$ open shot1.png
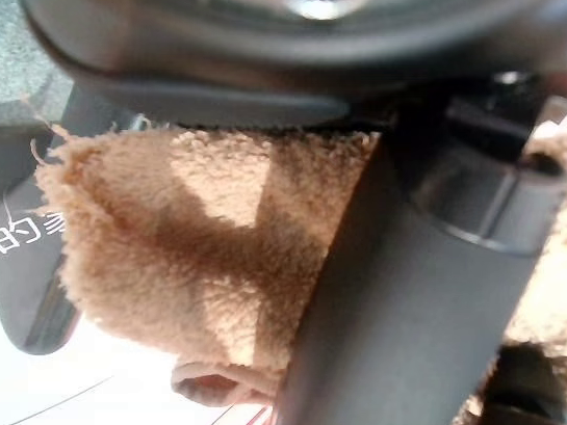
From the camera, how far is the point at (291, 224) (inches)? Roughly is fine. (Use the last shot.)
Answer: 3
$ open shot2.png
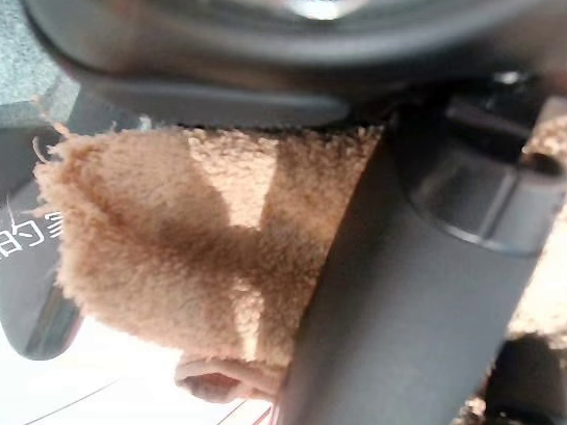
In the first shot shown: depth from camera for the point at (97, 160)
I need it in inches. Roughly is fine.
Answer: 3
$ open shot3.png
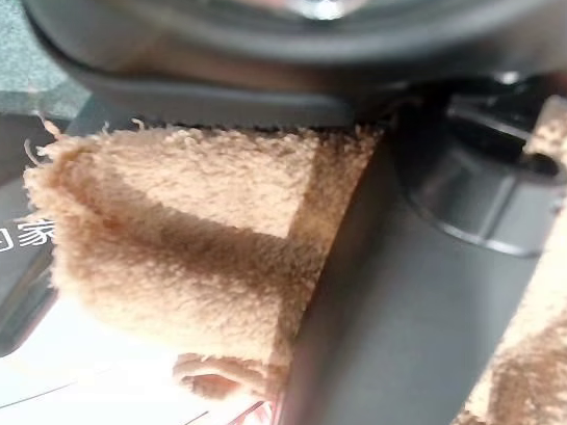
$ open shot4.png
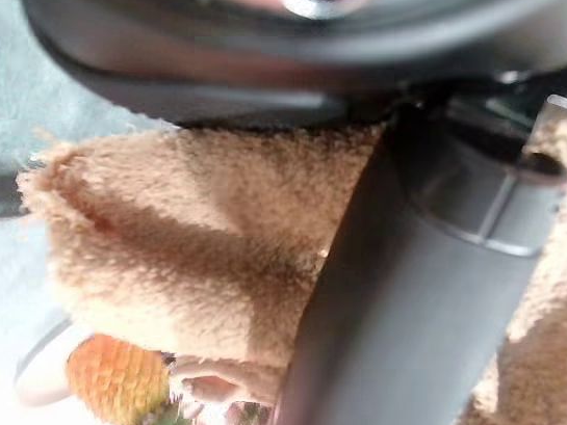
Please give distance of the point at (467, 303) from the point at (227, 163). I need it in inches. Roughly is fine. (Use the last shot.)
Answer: 2
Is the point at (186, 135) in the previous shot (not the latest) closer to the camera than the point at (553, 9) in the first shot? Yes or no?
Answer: No
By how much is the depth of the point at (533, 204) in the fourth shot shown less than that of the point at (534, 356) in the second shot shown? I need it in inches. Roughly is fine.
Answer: 1
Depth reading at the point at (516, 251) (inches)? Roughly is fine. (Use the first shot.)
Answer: 2
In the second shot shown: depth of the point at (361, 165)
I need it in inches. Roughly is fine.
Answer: 3
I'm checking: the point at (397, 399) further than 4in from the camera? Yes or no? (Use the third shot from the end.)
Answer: No
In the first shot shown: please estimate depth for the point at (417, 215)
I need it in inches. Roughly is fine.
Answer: 2
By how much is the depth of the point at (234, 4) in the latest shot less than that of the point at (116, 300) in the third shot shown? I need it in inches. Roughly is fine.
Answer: 1
